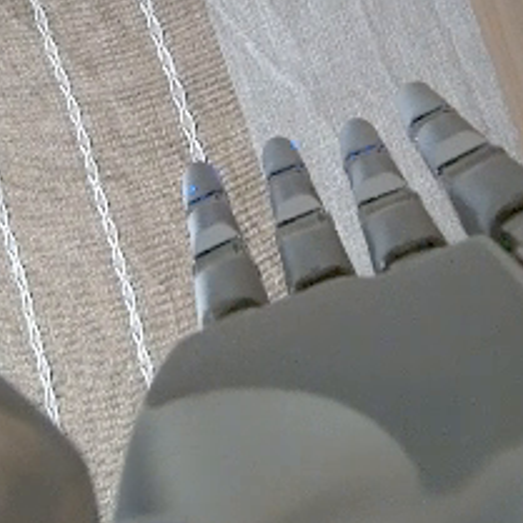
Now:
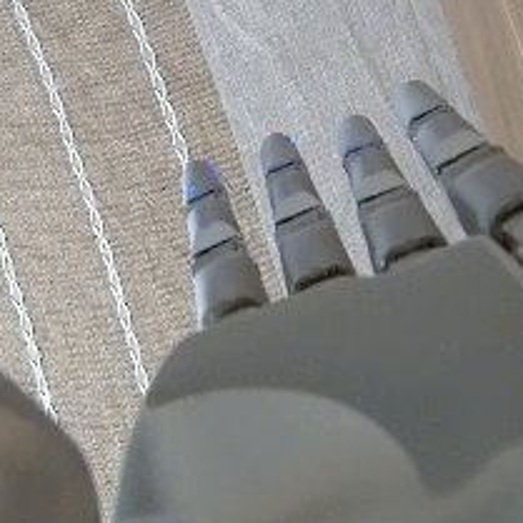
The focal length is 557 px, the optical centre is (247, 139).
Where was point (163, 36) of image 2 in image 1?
[193, 73]
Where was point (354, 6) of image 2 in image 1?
[392, 45]
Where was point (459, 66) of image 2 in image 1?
[505, 110]
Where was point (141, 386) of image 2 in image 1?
hidden
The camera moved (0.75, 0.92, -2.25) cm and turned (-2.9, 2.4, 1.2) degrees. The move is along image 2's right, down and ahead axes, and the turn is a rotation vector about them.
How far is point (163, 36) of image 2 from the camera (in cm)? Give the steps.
Match in image 1: (193, 73)
Lens distortion: small, but non-square pixels can throw off triangulation
Depth by eye ~ 55.9 cm
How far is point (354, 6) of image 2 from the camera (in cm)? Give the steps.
Match in image 1: (392, 45)
Lens distortion: small, but non-square pixels can throw off triangulation
Depth by eye ~ 53.2 cm
